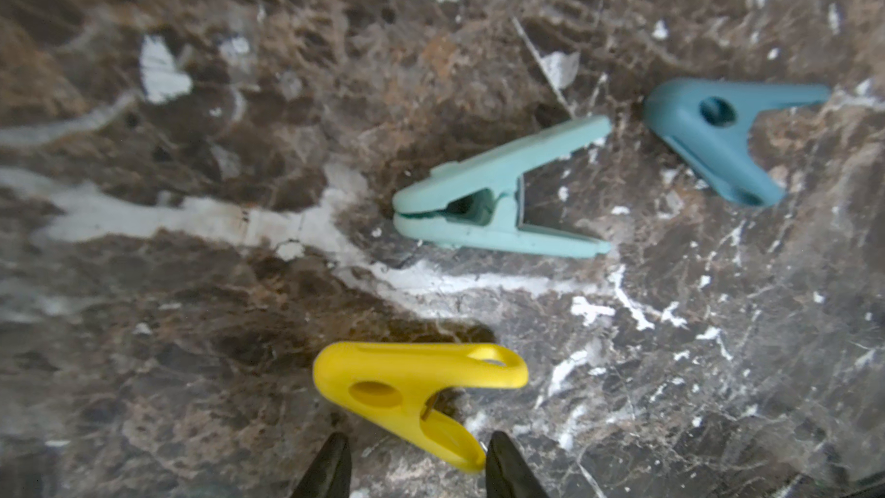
> If the gripper swept sideways toward the teal clothespin @ (703,114), which of its sides, right or left, would the gripper reach first, as seen from the camera?
left
> If the yellow clothespin @ (383,380) is handed over to where the teal clothespin @ (703,114) sits, which way does it travel in the image, left or right?
right
